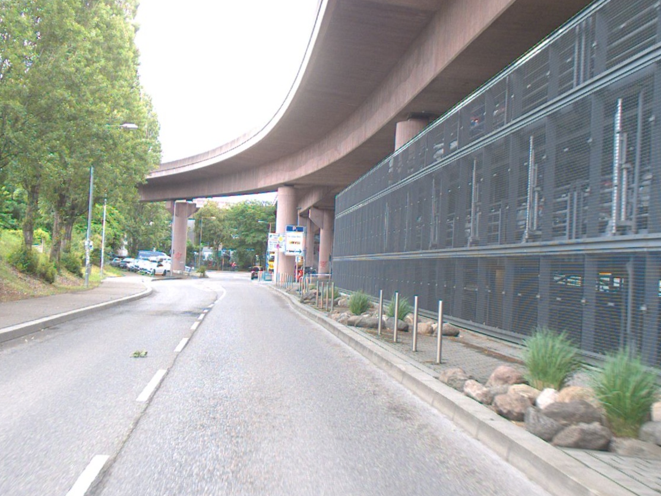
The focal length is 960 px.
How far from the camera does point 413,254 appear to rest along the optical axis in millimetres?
33683

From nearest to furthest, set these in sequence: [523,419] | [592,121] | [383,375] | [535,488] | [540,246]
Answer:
[535,488]
[523,419]
[383,375]
[592,121]
[540,246]

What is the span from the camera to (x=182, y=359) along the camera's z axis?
1524 centimetres

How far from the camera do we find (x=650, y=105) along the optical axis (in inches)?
563

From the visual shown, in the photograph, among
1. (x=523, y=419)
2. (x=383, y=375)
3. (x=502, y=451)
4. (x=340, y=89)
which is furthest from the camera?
(x=340, y=89)

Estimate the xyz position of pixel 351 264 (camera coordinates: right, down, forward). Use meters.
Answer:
(1.17, 0.82, 52.73)

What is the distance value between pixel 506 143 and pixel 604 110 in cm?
600

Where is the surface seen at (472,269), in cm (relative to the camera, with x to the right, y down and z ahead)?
(362, 52, 2480)

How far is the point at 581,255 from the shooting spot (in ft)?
56.0

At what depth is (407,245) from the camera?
35.1m

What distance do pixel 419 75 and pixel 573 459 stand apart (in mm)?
33096

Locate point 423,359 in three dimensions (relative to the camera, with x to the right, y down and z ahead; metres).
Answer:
(1.41, 1.62, 14.77)

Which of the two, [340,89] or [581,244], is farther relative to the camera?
[340,89]

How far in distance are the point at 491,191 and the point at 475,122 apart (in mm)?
2485

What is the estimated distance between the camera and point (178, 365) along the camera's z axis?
46.5 feet

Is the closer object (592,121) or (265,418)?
(265,418)

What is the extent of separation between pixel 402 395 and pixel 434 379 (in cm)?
59

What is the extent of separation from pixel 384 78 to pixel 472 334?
27412mm

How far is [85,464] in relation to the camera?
279 inches

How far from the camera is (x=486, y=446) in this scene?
8219 millimetres

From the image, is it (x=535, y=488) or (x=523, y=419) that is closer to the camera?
(x=535, y=488)

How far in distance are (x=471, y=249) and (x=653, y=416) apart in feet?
51.5

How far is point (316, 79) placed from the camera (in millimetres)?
51208
